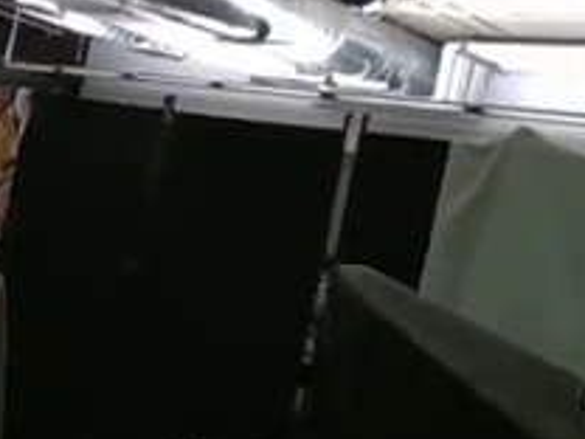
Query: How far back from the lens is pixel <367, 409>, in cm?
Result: 9.9 centimetres or so.
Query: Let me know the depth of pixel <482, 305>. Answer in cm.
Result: Somewhere near 240.3 centimetres.
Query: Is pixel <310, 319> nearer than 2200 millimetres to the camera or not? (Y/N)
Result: N
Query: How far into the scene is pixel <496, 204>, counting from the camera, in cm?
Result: Estimated at 246.9 centimetres.
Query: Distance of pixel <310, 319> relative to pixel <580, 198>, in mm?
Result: That's roughly 933 millimetres.
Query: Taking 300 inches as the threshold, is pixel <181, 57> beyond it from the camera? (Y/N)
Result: N
